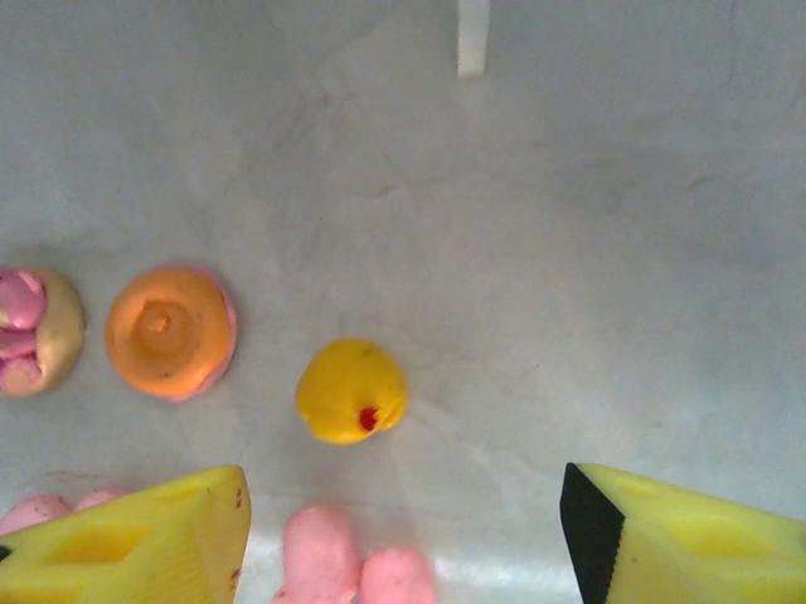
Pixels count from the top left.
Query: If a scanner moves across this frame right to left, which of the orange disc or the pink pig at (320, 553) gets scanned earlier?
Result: the pink pig
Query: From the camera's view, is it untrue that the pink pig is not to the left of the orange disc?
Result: no
